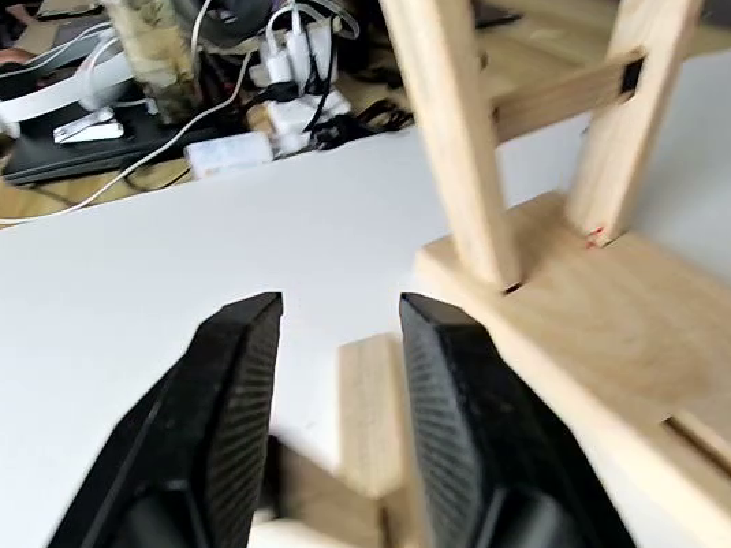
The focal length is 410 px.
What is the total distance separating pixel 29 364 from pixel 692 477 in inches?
16.10

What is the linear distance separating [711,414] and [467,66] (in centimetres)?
21.6

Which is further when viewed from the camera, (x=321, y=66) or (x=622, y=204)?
(x=321, y=66)

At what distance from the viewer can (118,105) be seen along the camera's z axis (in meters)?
0.525

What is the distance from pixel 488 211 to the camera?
0.781 ft

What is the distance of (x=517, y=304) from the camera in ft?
0.921

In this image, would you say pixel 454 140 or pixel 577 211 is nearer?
pixel 454 140

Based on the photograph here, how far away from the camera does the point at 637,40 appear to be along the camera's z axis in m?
0.251

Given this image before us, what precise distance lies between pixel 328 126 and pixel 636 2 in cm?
31.5

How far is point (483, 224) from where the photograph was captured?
0.243 metres

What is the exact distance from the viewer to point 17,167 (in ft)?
1.502

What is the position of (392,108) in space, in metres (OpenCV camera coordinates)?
(0.033, -0.206, 0.531)

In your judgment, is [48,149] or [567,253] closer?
[567,253]

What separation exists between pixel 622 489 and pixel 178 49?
0.563 m

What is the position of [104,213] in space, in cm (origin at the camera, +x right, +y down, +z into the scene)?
(-26.6, -6.1, 41.2)

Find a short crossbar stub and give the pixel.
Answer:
(316, 507)

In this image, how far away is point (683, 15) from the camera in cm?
22.9

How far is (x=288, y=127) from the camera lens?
496 mm
